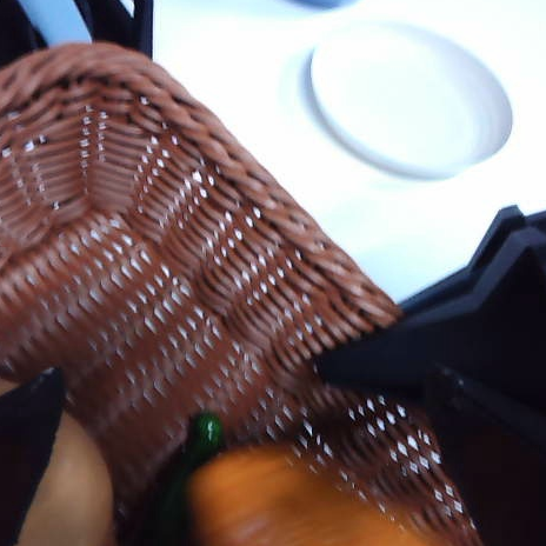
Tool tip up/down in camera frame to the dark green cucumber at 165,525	Down
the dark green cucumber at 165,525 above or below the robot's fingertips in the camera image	Below
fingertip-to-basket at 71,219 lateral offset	8.2 centimeters left
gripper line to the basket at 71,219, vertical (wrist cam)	0.9 centimeters up
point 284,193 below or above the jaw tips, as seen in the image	Above
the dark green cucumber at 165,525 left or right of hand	Left
